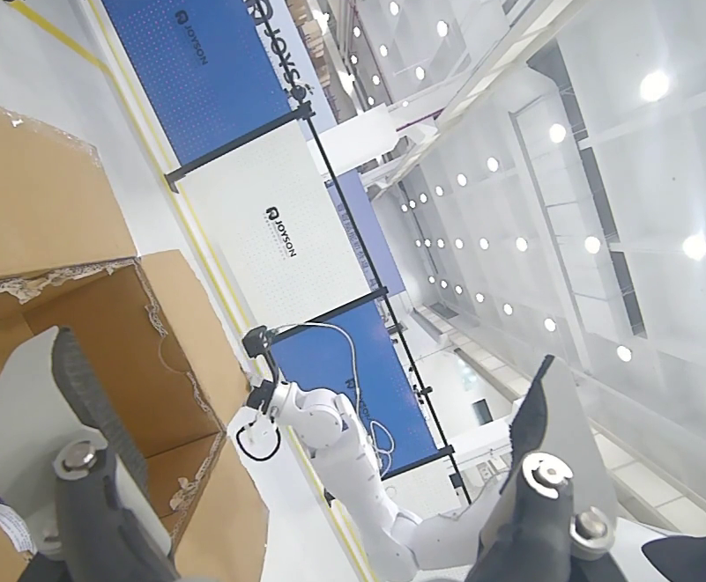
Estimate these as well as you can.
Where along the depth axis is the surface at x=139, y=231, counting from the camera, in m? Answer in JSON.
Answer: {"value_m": 2.334}
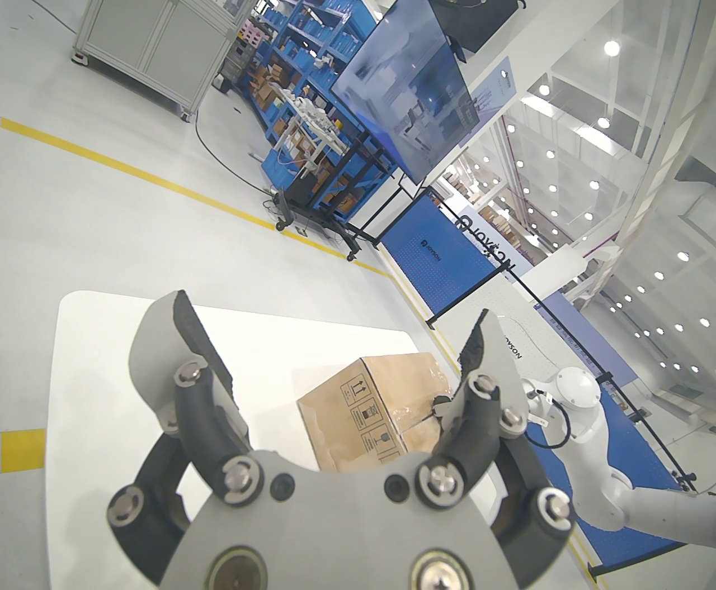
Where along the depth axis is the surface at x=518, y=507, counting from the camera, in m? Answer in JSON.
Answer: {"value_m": 0.065}
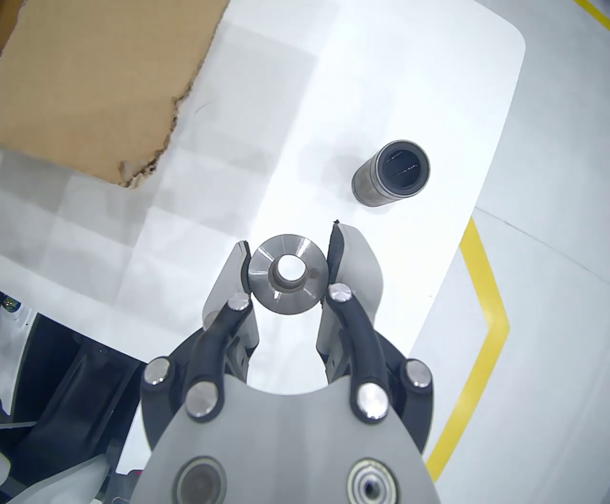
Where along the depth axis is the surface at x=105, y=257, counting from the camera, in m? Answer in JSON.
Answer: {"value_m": 0.261}
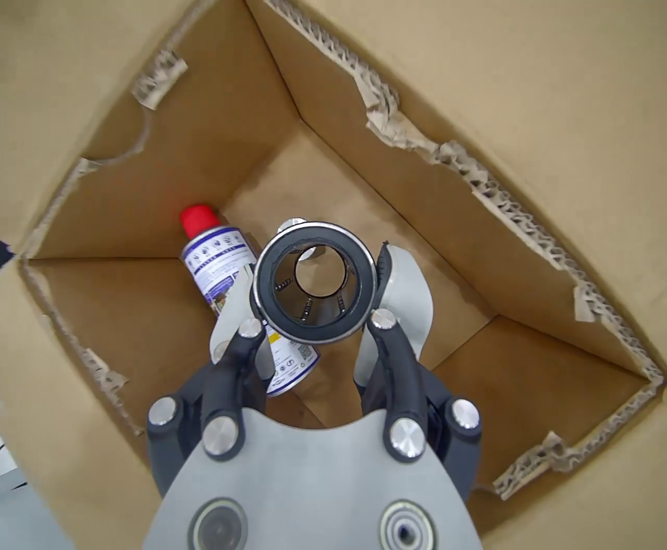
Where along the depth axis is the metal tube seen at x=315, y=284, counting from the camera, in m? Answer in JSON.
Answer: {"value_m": 0.270}
